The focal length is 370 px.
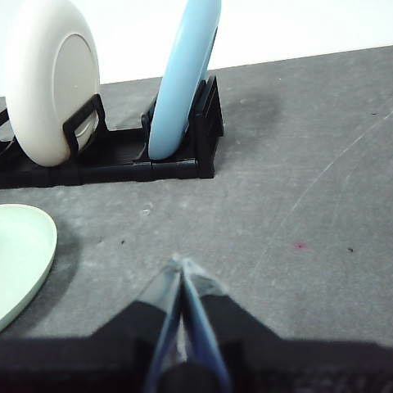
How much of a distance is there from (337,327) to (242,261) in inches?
3.35

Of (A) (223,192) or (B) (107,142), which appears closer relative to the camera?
(A) (223,192)

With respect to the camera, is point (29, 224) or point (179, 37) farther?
point (29, 224)

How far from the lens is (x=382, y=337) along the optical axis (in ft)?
0.746

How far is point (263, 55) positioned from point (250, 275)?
551 millimetres

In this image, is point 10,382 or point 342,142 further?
point 342,142

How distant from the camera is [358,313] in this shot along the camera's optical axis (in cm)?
24.2

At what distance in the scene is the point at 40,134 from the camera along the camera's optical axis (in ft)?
1.255

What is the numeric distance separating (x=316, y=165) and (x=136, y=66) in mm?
513

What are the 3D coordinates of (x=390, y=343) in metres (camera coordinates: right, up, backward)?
(0.114, -0.087, -0.223)

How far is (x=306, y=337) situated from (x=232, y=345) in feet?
0.622

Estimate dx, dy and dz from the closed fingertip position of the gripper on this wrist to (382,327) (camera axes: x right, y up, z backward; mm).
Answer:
(119, -55, -98)

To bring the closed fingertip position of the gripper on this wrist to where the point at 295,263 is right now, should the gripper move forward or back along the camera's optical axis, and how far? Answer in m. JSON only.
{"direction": "forward", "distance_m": 0.152}

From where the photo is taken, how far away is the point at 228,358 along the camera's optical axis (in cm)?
6.7

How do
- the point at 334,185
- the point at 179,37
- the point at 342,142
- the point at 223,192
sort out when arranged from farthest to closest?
1. the point at 342,142
2. the point at 223,192
3. the point at 334,185
4. the point at 179,37

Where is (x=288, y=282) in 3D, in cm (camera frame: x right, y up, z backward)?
(6.7, -6.3, -27.2)

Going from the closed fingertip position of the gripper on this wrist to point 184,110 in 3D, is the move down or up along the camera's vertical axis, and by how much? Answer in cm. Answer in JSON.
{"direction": "up", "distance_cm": 10.8}

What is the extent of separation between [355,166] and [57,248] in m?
0.305

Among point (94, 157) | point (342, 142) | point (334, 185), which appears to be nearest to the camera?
point (334, 185)

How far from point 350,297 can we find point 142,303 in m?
0.202

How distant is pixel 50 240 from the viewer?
334 mm

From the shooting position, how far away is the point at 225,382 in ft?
0.232

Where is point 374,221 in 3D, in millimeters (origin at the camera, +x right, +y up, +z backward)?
(145, -20, -308)

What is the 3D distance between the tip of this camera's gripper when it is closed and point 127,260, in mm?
198

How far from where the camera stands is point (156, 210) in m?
0.376

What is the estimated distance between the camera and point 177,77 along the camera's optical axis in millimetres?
327

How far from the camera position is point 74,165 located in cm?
44.0
